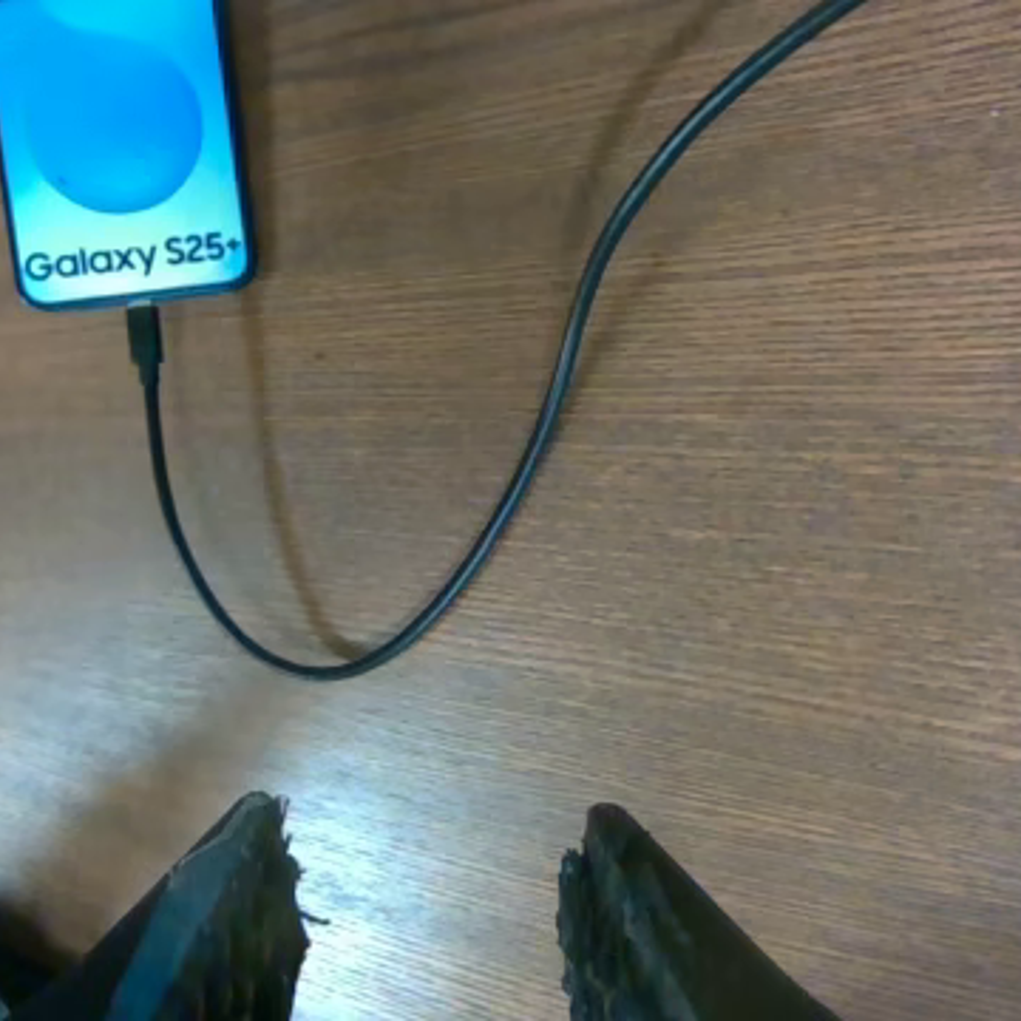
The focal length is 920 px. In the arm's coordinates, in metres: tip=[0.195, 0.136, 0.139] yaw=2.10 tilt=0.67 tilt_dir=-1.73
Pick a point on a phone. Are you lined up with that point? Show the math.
Phone: pixel (109, 69)
Where the gripper would land if lowered straight down: (765, 642)
Error right in the picture ≈ -0.179 m
Error up in the picture ≈ 0.161 m
Picture right, in the arm's axes = (cos(yaw), sin(yaw)) = (cos(2.10), sin(2.10)) = (-0.505, 0.863)
Picture up, in the arm's axes = (-sin(yaw), cos(yaw)) = (-0.863, -0.505)
Move = error right * picture right + error up * picture up = -0.179 * (-0.505, 0.863) + 0.161 * (-0.863, -0.505) = (-0.049, -0.236) m
Target = tip + move = (0.195, 0.136) + (-0.049, -0.236) = (0.146, -0.100) m
Length of the move = sqrt((-0.049)^2 + (-0.236)^2) = 0.241 m
Lined up (within 0.02 m)? 0.241 >= 0.02, so no
